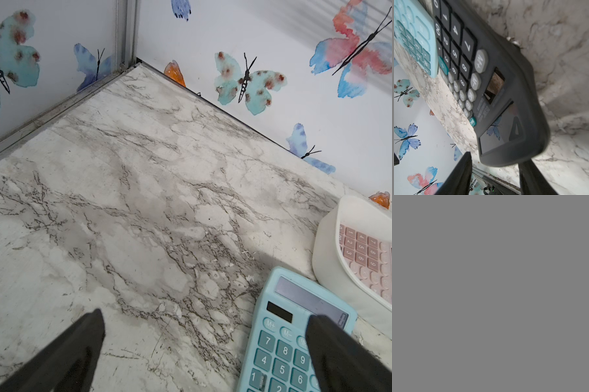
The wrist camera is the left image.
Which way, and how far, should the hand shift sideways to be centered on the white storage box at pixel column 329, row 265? 6.6 in to the right
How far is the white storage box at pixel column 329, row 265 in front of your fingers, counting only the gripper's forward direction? around 6.4 in
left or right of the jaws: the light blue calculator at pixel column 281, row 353 right
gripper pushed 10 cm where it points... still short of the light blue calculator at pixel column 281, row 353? nope
